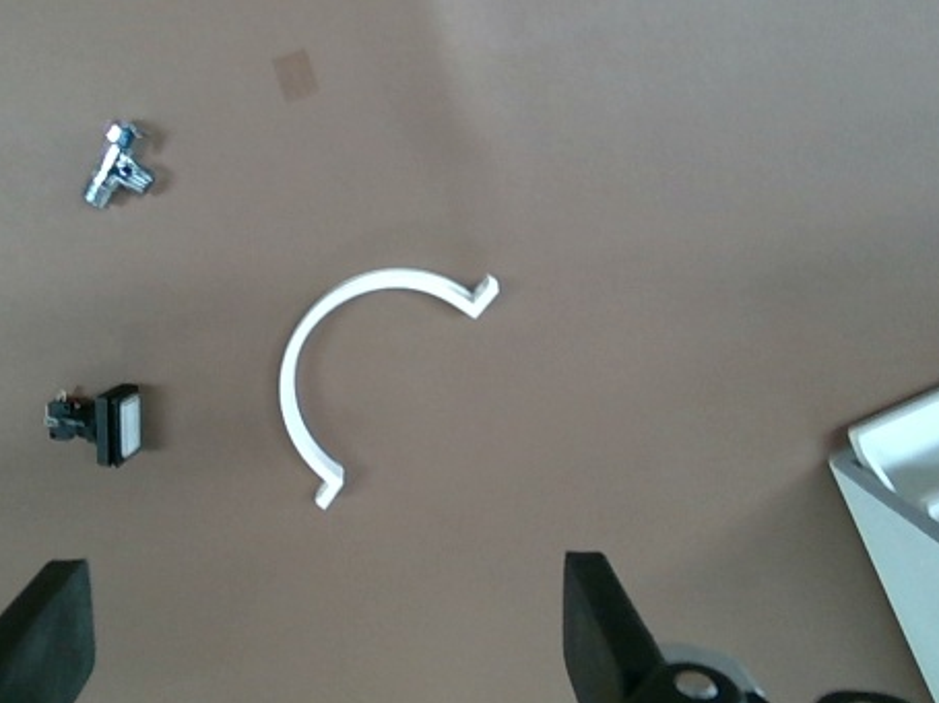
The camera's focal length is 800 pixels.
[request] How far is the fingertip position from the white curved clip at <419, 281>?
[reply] Something like 39 cm.
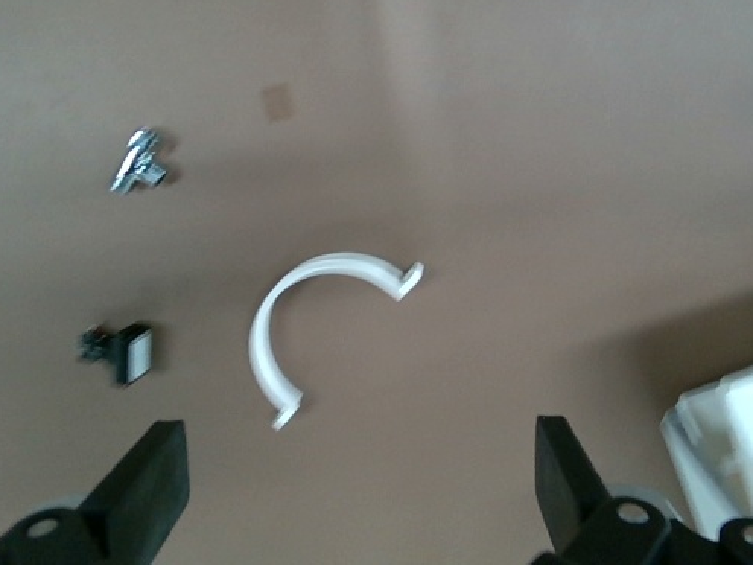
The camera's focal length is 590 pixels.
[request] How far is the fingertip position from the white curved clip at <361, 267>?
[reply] Something like 37 cm.
